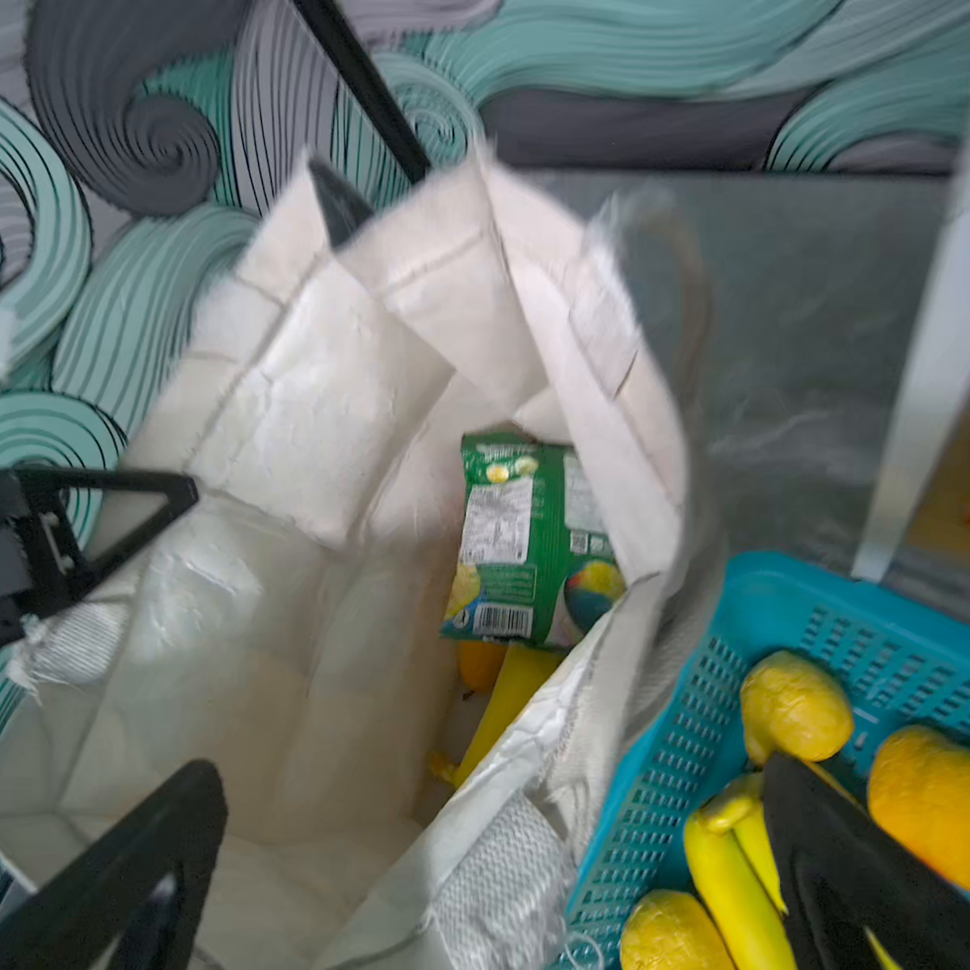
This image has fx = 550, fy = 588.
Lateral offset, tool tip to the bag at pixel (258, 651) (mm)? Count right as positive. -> -131
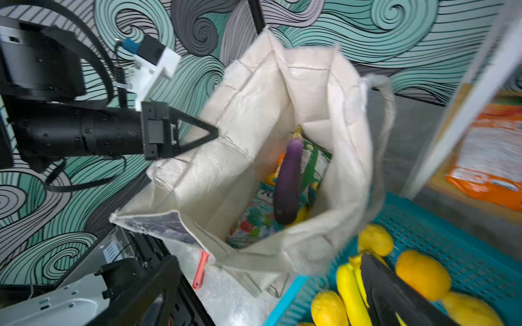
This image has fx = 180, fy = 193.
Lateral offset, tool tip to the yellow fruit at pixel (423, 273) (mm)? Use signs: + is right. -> +236
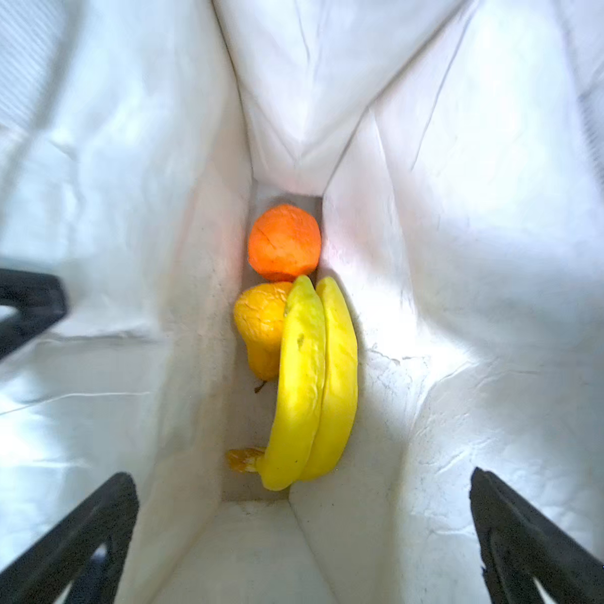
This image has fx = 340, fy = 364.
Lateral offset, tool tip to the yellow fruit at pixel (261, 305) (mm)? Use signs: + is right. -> -28
